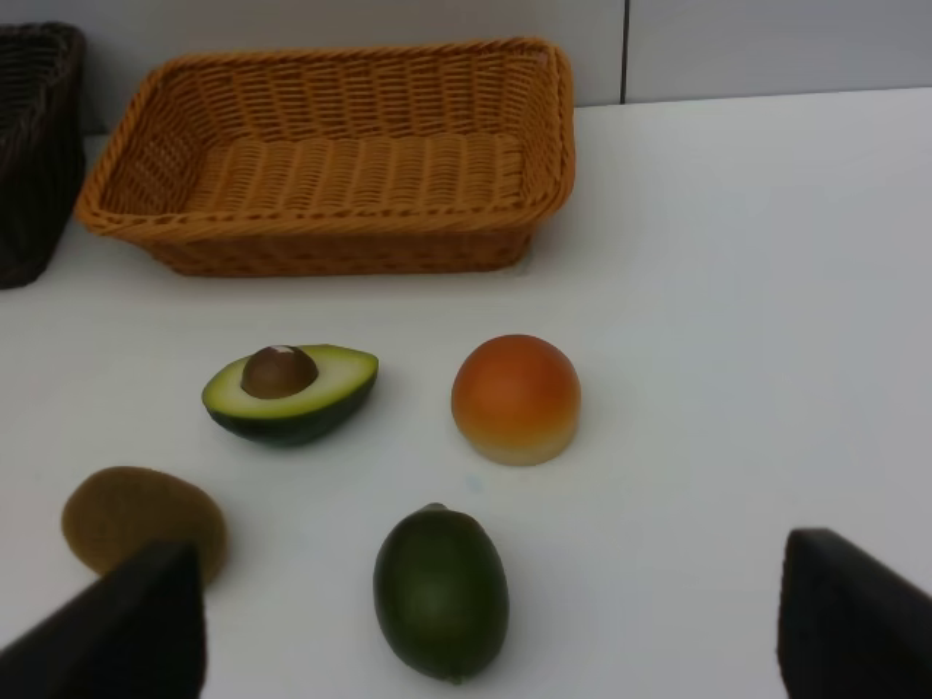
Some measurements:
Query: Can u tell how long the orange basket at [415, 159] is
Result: About 297 mm.
